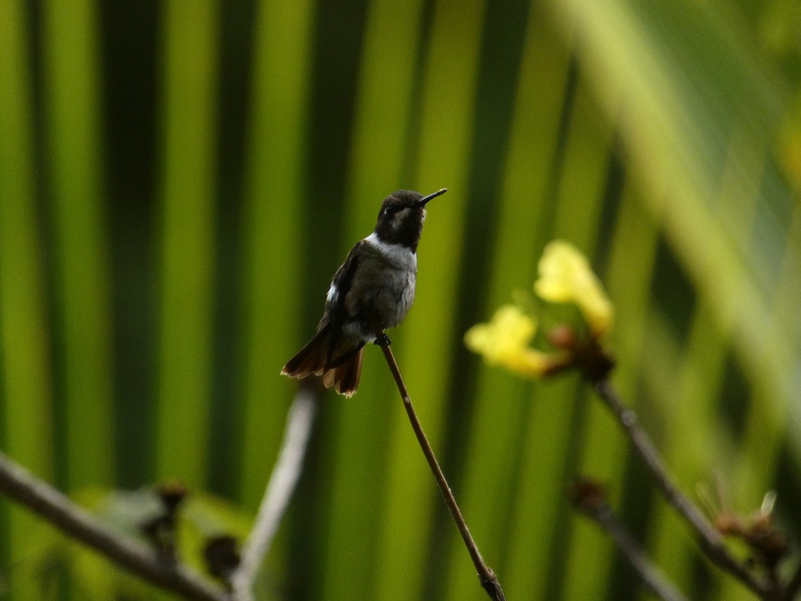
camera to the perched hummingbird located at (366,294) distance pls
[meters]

About 0.350 m

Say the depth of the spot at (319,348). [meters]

About 0.359 m

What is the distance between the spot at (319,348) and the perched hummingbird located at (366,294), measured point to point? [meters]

About 0.022 m

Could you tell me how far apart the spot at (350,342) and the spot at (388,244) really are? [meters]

About 0.030 m

